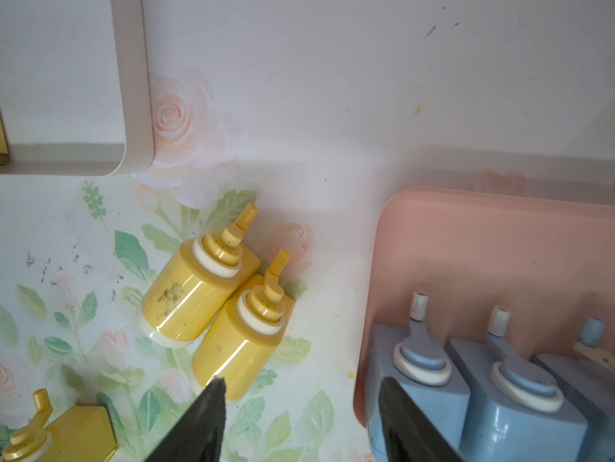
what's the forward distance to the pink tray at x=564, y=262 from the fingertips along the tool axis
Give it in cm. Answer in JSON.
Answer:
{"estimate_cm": 11.5}
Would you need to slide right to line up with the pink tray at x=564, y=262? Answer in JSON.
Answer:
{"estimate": true}
